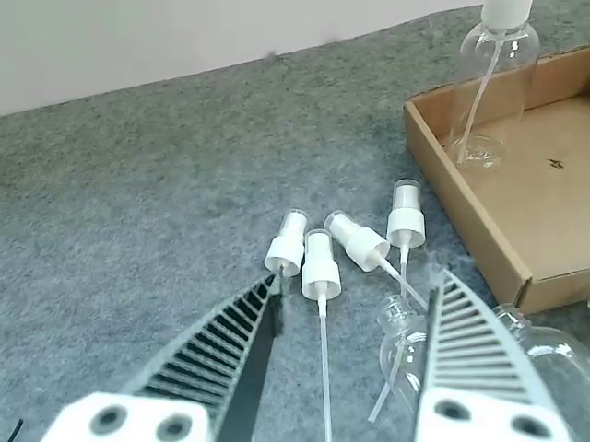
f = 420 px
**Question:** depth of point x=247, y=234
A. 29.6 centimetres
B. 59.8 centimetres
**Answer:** A. 29.6 centimetres

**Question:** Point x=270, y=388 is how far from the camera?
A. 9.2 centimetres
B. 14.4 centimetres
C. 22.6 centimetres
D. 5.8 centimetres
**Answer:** C. 22.6 centimetres

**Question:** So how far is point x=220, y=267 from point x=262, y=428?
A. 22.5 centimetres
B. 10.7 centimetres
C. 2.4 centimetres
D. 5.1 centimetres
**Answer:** B. 10.7 centimetres

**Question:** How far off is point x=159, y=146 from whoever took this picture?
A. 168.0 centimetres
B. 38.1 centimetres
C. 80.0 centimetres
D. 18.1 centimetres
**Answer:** B. 38.1 centimetres

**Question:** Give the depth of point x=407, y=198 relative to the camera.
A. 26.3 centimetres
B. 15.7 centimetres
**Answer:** A. 26.3 centimetres

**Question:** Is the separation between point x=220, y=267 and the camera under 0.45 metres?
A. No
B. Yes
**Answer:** B. Yes

